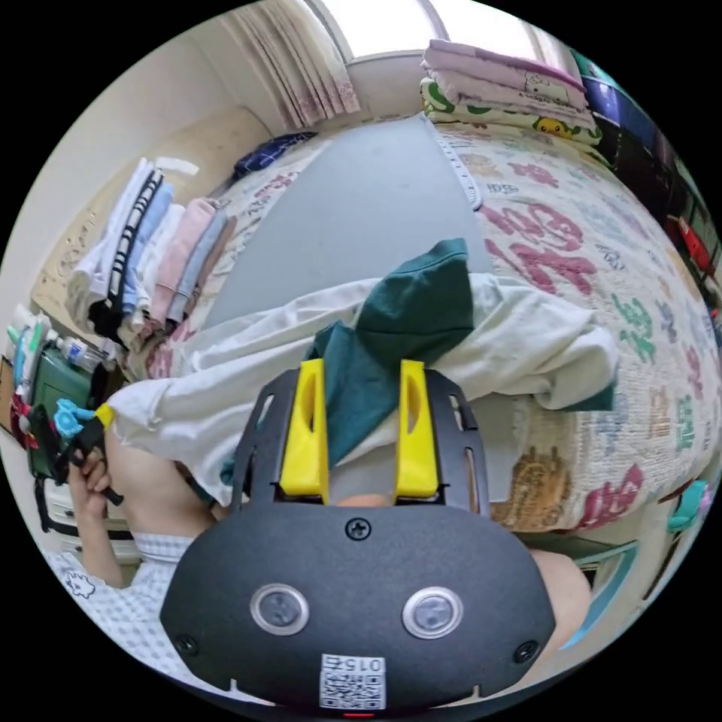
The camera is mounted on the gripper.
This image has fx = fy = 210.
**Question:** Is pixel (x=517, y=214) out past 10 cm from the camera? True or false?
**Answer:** true

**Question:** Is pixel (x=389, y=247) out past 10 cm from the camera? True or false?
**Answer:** true

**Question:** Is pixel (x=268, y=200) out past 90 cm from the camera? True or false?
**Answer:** false

